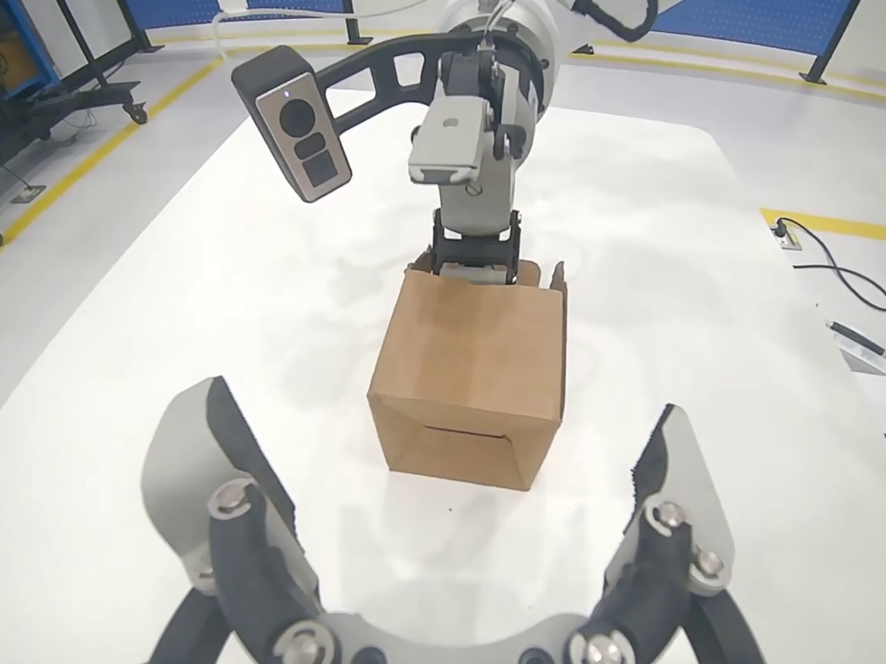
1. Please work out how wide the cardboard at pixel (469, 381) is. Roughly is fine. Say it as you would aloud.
eight centimetres
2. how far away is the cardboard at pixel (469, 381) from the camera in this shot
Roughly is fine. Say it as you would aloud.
seventeen centimetres
